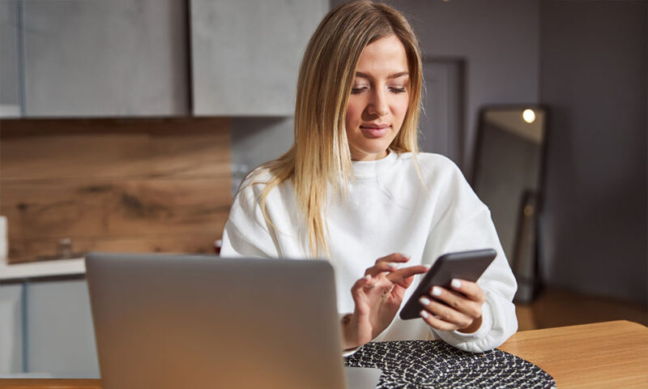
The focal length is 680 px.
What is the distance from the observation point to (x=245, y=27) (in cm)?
291

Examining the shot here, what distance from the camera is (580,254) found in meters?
5.38

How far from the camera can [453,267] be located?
976 mm

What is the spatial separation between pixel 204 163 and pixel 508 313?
7.53 ft

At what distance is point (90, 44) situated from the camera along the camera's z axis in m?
2.80

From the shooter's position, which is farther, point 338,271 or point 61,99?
point 61,99

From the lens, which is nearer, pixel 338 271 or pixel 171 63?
pixel 338 271

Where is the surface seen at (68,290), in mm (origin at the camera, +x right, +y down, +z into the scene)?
(-1015, 381, 2713)

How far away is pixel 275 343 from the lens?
77cm

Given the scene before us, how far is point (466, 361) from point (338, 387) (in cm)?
42

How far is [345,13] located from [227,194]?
2.08 m

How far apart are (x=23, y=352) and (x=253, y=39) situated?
1571 mm

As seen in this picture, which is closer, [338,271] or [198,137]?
[338,271]

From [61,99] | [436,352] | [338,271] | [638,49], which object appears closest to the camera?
[436,352]

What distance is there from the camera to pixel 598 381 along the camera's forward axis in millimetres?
1045

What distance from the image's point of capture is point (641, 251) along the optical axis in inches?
191

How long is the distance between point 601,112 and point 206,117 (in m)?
3.26

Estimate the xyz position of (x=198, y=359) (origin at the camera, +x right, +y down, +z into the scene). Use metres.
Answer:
(-0.15, 0.19, 0.80)

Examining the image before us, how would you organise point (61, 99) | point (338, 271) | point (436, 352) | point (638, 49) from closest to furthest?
point (436, 352)
point (338, 271)
point (61, 99)
point (638, 49)

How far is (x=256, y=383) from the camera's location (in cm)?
80

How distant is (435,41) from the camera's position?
17.7 ft

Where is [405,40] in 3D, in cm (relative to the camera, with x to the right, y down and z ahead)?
(17, -31, 139)

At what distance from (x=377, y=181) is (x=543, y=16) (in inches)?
190
